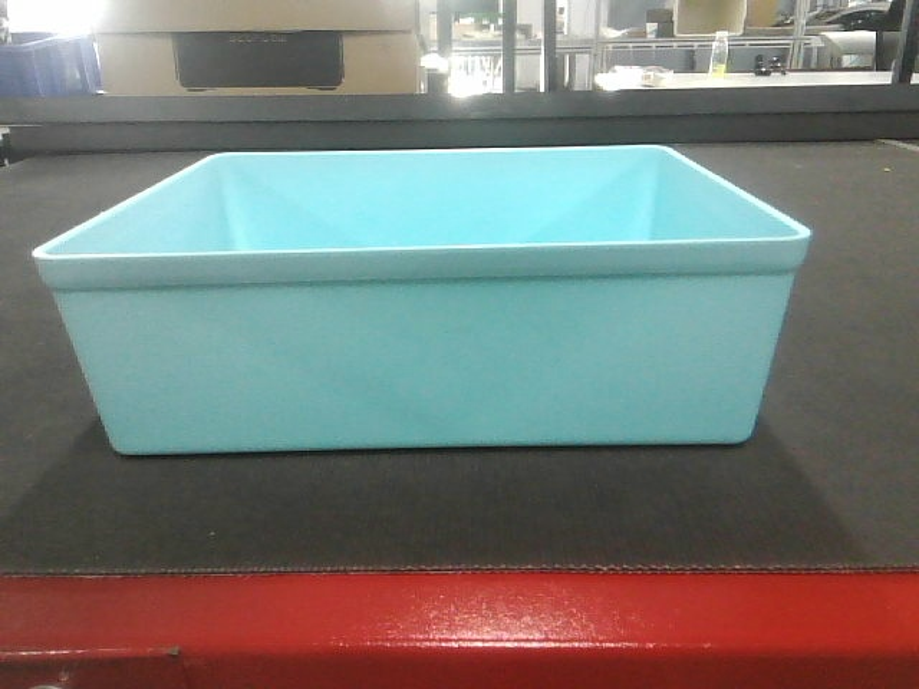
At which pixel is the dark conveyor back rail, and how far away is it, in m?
(773, 115), 1.041 m
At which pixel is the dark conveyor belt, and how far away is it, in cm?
(826, 480), 30.2 cm
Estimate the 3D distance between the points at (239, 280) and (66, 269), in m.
0.069
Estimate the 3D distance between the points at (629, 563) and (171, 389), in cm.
20.7
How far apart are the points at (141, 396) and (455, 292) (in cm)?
14.9
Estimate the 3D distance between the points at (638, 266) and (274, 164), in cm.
31.4
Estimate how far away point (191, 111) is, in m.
1.082
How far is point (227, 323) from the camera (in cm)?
30.0
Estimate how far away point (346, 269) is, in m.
0.286
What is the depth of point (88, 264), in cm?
28.5
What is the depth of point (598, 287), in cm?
29.1
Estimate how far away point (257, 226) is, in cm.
51.6
